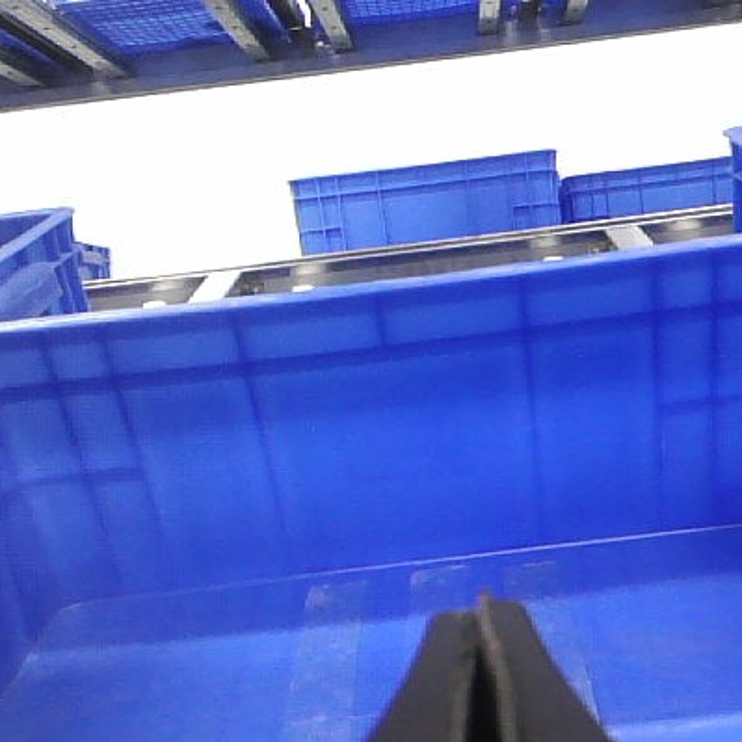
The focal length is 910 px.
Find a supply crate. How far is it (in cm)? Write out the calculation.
Location: (501, 194)
Endpoints: (298, 218), (559, 186)
Size in the image = √((559 - 298)² + (218 - 186)²) = 263 px
Real size ≈ 39.3 cm
Distance from the camera = focal length · real size / size in the image = 910 · 39.3 / 263 = 136.0 cm
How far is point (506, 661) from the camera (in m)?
0.10
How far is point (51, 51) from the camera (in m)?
1.67
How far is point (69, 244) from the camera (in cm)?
70.3
